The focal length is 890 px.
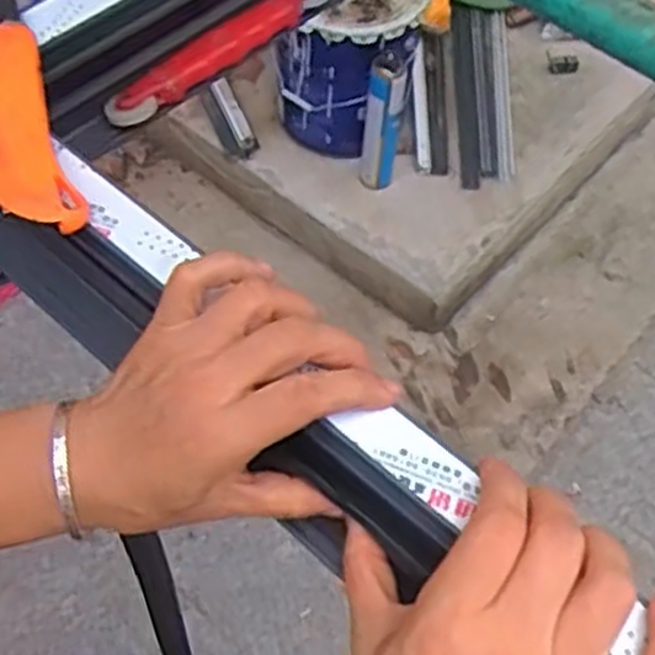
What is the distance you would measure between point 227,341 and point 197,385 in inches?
0.94

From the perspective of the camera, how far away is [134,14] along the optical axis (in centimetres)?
54.5

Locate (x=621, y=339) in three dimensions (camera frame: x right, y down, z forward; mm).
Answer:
(586, 23, 1761)

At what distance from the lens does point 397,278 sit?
169.4 centimetres

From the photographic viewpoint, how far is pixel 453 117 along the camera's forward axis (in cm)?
186.6

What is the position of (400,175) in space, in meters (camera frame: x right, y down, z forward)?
(0.150, -0.312, 1.801)

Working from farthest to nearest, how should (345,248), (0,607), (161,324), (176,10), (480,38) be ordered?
1. (480,38)
2. (345,248)
3. (0,607)
4. (176,10)
5. (161,324)

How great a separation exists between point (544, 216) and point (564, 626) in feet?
5.28

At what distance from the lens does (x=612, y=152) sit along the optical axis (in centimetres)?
200.7

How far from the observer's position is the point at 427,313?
1.72m

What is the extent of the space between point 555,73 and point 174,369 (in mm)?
1799

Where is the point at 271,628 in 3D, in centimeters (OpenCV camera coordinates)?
(-9.0, 48.5, 145.4)

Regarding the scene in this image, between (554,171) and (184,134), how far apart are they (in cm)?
76.8

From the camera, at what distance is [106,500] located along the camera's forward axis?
0.38 metres

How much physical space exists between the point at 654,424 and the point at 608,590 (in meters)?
1.45

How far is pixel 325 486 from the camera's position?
1.257 feet

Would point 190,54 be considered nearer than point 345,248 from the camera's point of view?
Yes

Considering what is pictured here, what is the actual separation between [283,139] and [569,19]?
3.729 feet

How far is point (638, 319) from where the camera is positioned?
1785 mm

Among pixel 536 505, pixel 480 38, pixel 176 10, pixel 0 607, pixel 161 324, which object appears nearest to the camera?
pixel 536 505

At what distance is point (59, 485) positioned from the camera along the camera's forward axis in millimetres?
385

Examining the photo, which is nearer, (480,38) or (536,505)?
(536,505)

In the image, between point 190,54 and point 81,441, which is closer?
point 81,441
